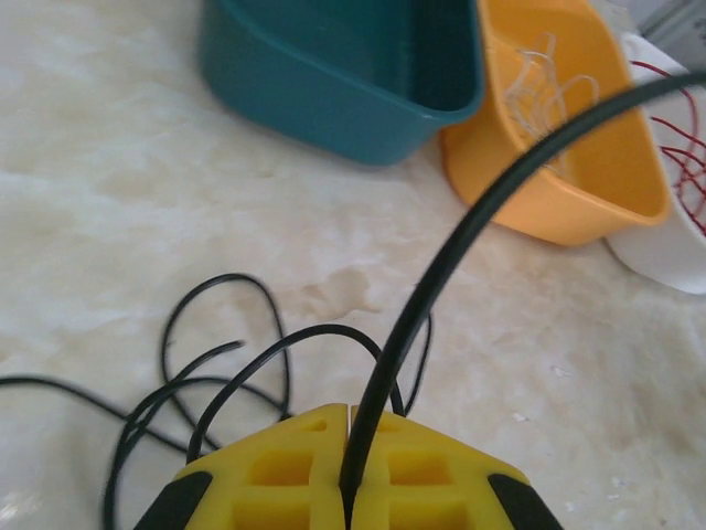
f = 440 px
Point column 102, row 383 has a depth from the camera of 165 mm.
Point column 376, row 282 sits 243 mm from the camera.
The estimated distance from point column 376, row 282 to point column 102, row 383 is 140 mm.
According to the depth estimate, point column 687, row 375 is 347 mm from the camera.
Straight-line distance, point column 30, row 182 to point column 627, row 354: 384 mm.
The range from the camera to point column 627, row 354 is 321 mm.
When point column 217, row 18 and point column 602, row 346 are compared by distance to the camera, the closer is point column 217, row 18.
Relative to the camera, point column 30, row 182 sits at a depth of 181 mm.
